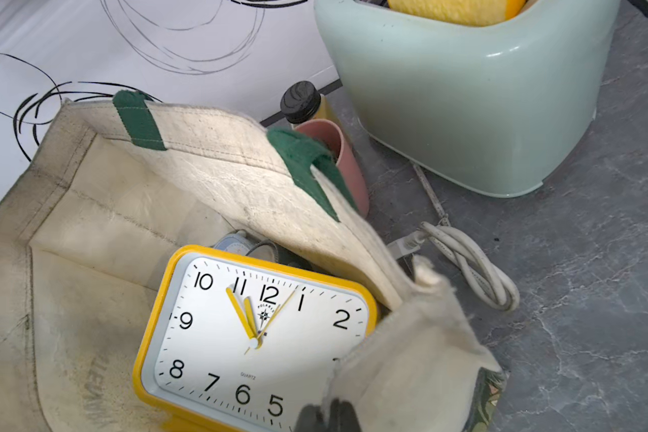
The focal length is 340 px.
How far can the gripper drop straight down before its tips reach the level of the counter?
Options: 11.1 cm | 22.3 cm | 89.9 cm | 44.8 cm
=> 22.3 cm
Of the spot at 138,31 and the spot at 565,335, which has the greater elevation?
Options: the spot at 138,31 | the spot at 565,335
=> the spot at 138,31
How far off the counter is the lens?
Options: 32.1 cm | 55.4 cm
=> 32.1 cm
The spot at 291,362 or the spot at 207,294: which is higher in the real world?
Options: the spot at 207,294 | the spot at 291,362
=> the spot at 207,294
